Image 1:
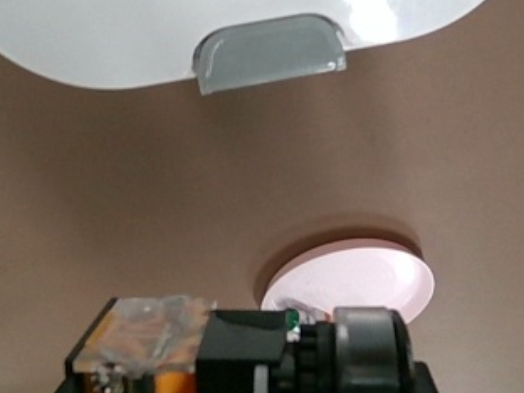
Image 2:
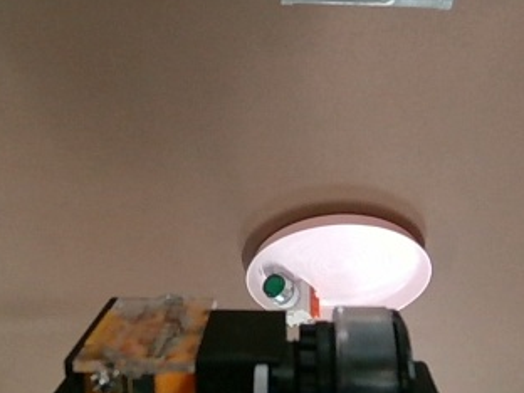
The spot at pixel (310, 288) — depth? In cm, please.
67.2cm.
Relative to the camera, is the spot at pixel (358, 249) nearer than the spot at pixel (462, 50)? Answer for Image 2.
No.
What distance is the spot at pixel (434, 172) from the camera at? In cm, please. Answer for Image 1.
57.3cm.
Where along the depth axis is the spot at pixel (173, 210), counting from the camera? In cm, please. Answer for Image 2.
58.7cm.
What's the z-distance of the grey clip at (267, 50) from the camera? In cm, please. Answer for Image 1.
27.1cm.
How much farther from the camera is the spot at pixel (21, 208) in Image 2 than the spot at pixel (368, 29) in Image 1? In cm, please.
31.0cm.
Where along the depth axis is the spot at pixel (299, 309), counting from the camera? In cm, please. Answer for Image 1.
69.0cm.
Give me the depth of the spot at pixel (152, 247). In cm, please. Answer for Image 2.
63.1cm.
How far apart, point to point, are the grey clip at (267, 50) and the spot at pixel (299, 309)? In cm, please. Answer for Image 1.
45.7cm.
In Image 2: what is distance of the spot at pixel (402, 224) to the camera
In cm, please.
60.6cm.
